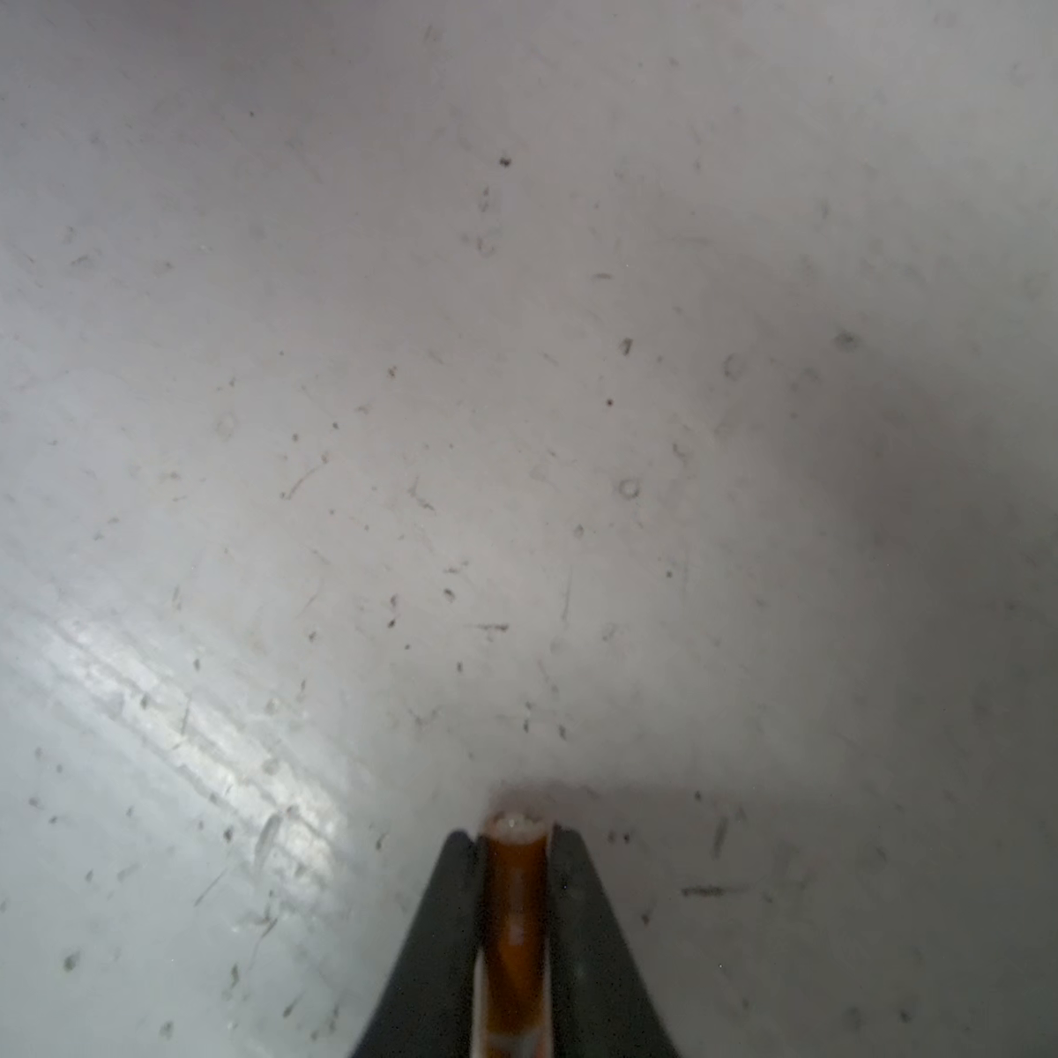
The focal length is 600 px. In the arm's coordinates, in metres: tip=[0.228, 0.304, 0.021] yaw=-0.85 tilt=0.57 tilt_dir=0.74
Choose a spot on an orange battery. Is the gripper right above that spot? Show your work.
Orange battery: pixel (513, 916)
Spot straight below the gripper: (507, 859)
Offset right in the image ≈ 0.000 m
Offset up in the image ≈ -0.004 m
Image right, in the arm's axes = (cos(yaw), sin(yaw)) = (cos(-0.85), sin(-0.85)) = (0.660, -0.751)
Image up, in the arm's axes = (-sin(yaw), cos(yaw)) = (0.751, 0.660)
Move = offset right * image right + offset up * image up = 0.000 * (0.660, -0.751) + (-0.004) * (0.751, 0.660) = (-0.003, -0.003) m
New position = tip + move = (0.228, 0.304) + (-0.003, -0.003) = (0.225, 0.301) m
Distance to move = sqrt((-0.003)^2 + (-0.003)^2) = 0.004 m
Lined up (within 0.02 m)? 0.004 < 0.02, so yes
